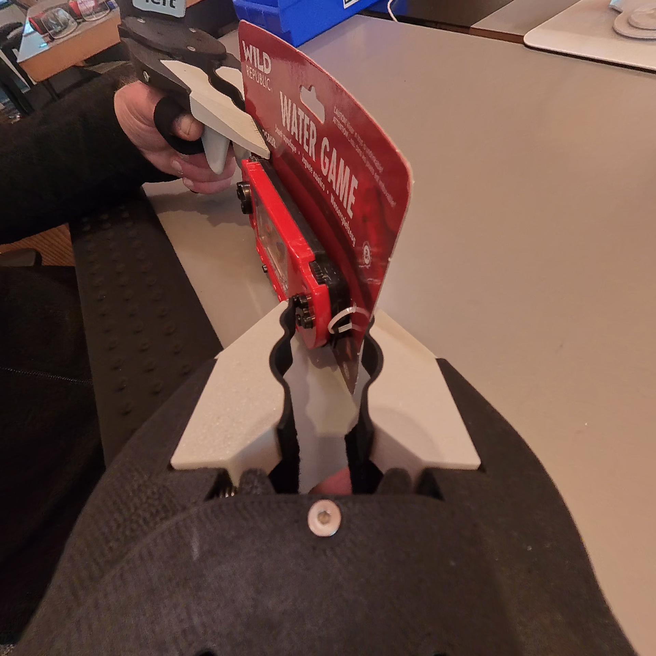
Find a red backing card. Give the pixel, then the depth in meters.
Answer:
(337, 160), 0.111 meters

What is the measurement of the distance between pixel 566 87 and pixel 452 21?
0.858 feet

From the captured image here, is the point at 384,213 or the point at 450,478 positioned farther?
the point at 384,213

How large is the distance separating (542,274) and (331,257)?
0.165 metres

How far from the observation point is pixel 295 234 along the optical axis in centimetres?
14.6

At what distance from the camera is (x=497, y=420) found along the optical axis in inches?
2.86

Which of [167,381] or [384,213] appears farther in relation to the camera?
[167,381]

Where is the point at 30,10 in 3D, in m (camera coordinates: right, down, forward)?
(-0.896, -0.956, 0.830)

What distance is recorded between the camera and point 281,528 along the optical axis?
0.048 metres

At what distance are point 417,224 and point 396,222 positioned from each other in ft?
0.607

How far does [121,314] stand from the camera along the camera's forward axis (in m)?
0.244

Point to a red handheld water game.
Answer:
(287, 248)

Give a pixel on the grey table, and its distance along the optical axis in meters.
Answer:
(497, 213), 0.234 meters

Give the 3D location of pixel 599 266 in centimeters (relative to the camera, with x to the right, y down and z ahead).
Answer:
(19.0, -4.3, 19.3)

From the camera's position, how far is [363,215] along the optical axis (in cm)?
10.1

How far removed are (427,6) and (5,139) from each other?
2.112 ft

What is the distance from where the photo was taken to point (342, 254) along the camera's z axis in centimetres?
12.7

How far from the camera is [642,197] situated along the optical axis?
210 mm

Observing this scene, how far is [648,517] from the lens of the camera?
0.427 ft

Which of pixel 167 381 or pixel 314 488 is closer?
pixel 314 488

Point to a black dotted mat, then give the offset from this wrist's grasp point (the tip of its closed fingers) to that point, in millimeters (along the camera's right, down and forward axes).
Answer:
(135, 284), offset (-182, -27, 107)
